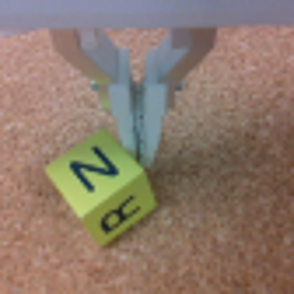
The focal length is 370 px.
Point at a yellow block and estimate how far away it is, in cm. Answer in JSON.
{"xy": [106, 187], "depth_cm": 15.5}
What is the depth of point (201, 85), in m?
0.233
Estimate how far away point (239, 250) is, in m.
0.167
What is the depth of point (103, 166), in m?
0.176
